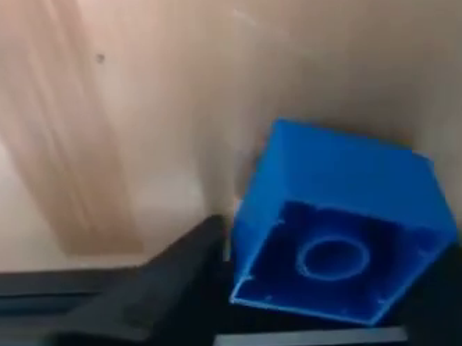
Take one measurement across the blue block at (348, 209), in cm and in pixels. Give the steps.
Physical size ≈ 3.5 cm
Edge pixels: (328, 316), (363, 138)
Apparent size = √((363 - 328)² + (316 - 138)²) = 181 px
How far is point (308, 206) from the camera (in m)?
0.079
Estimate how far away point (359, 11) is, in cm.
7.6
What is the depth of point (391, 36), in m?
0.079
